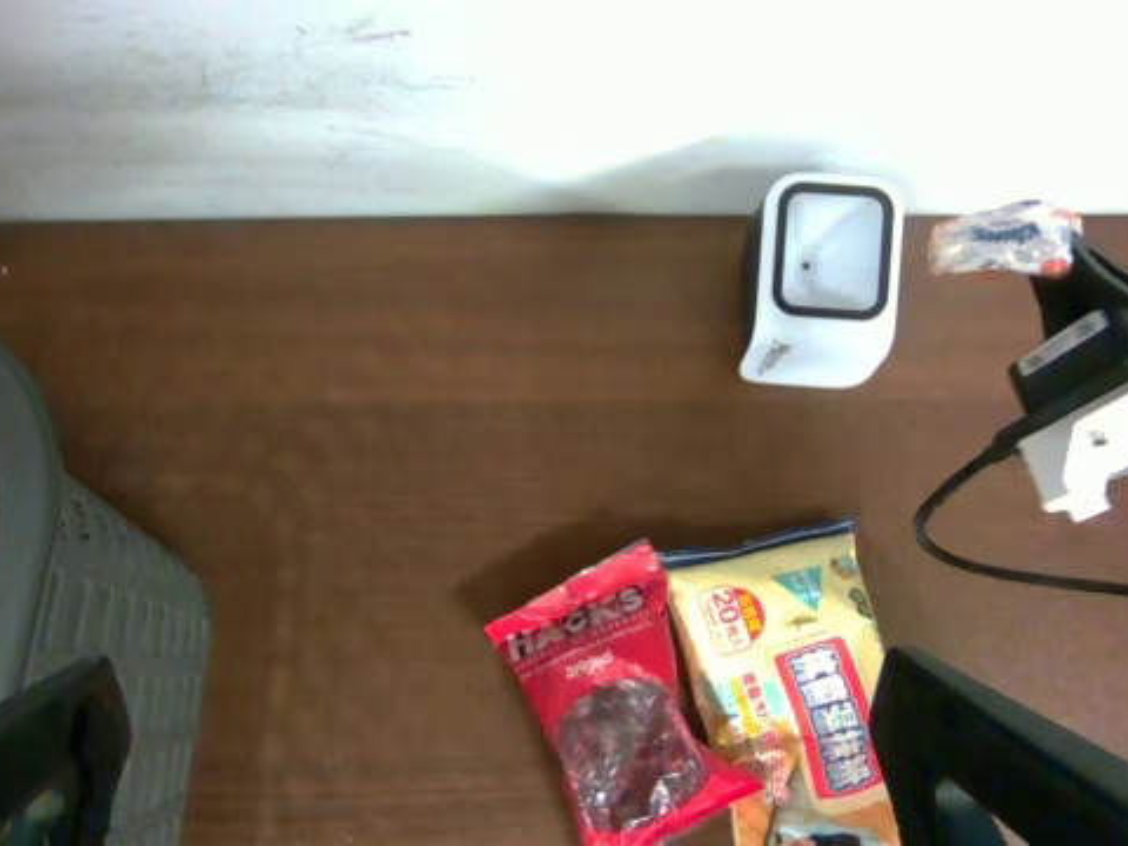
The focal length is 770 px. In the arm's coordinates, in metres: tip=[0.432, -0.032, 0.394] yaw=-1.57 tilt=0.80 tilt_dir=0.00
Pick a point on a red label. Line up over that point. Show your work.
Red label: pixel (818, 670)
Spot straight below the gripper: (504, 700)
Gap right in the picture: about 0.187 m
Gap up in the picture: about 0.017 m
Picture right, in the arm's axes = (cos(yaw), sin(yaw)) = (cos(-1.57), sin(-1.57)) = (0.001, -1.000)
Picture up, in the arm's axes = (-sin(yaw), cos(yaw)) = (1.000, 0.001)
Move = gap right * picture right + gap up * picture up = 0.187 * (0.001, -1.000) + 0.017 * (1.000, 0.001) = (0.017, -0.187) m
New position = tip + move = (0.432, -0.032) + (0.017, -0.187) = (0.449, -0.219) m
Distance to move = sqrt(0.017^2 + (-0.187)^2) = 0.188 m
Lined up before moving (within 0.02 m)? 0.188 >= 0.02, so no
